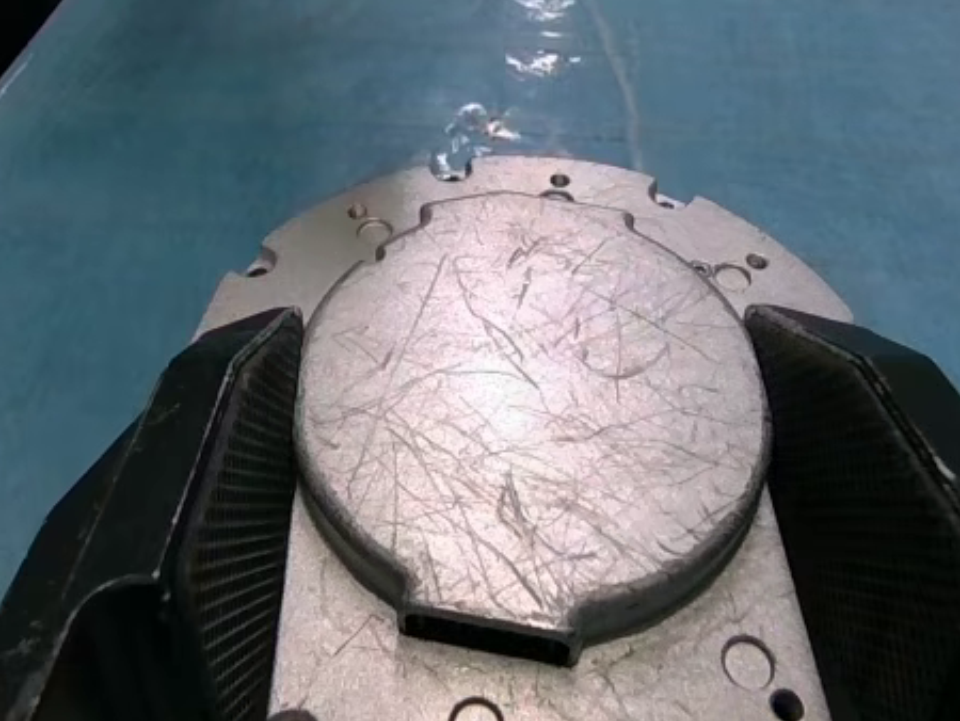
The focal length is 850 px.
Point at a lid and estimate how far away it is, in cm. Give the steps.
Pixel: (528, 406)
Opposite edges: (377, 254), (683, 598)
Apparent span = sqrt((683 - 377)^2 + (598 - 254)^2) = 460 px
Physical span ≈ 5.1 cm
Depth = focal length * physical span / apparent span = 850 * 5.1 / 460 = 9.4 cm
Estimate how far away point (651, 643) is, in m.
0.075
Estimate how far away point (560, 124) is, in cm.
20.2
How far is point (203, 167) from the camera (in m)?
0.191
